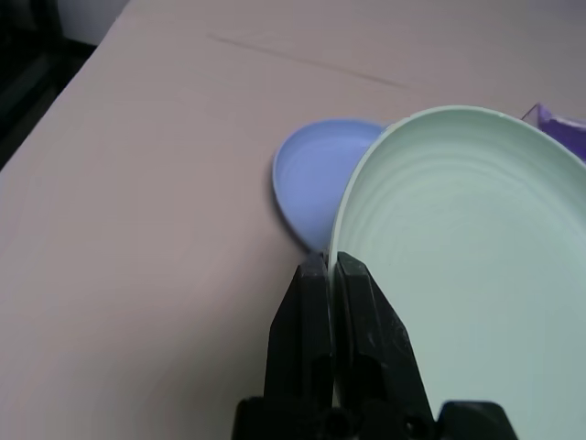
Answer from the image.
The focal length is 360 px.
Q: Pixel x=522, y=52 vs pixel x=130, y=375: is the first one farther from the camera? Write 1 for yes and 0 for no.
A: 1
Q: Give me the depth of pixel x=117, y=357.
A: 21.8 cm
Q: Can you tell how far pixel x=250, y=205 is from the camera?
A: 31.1 cm
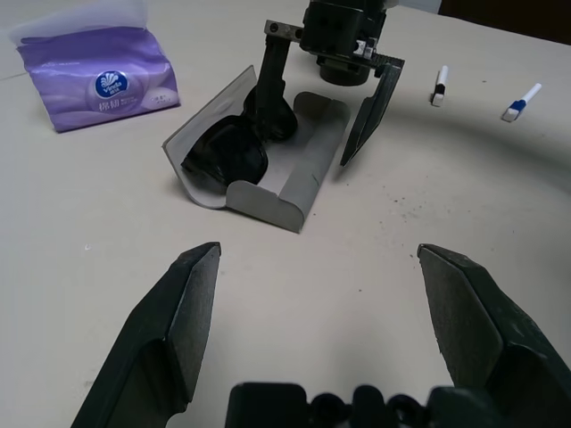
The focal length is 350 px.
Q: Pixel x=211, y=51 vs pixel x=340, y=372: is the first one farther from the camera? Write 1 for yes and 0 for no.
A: 1
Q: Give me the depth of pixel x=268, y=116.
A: 27.4 cm
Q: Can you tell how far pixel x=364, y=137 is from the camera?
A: 25.8 cm
